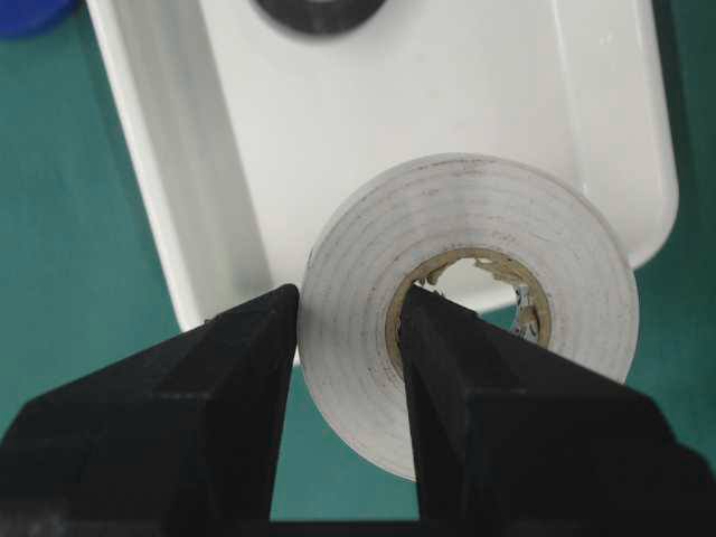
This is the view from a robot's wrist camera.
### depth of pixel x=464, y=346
roughly 4.3 in

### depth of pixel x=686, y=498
roughly 2.9 in

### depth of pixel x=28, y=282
roughly 12.4 in

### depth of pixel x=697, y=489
roughly 2.9 in

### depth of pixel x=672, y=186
roughly 12.4 in

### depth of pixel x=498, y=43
roughly 12.9 in

